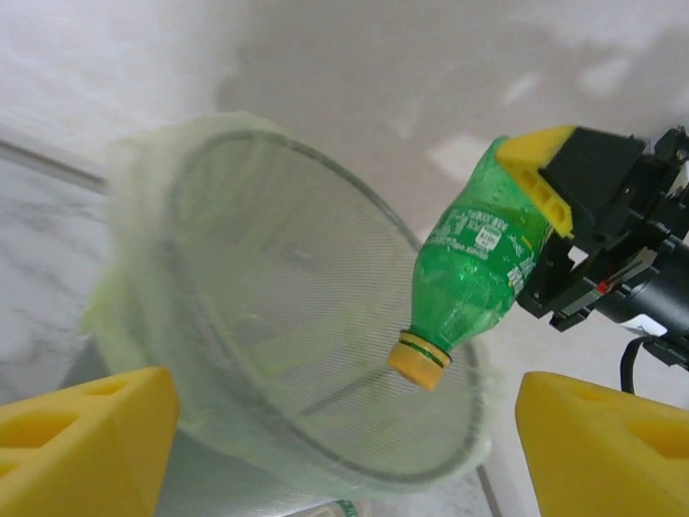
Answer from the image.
Q1. depth of the green bottle located at (x=476, y=259)
In centimeters, please. Answer in a sentence.
A1. It's roughly 22.8 cm from the lens.

Q2. Does the camera see the surface at (x=460, y=499) from a shorter distance than the surface at (x=335, y=112)? Answer yes or no.
A2. no

Q3. Find the depth of the surface at (x=609, y=81). In centimeters, please. Answer in a sentence.
A3. It's 60.0 cm away.

Q4. Quick one: depth of the surface at (x=673, y=424)? In centimeters, please. Tell me briefly.
A4. Somewhere near 6.9 cm.

Q5. Can you tell me whether the surface at (x=223, y=387) or the surface at (x=368, y=497) is closer to the camera? Answer in a sentence.
A5. The surface at (x=223, y=387) sits closer.

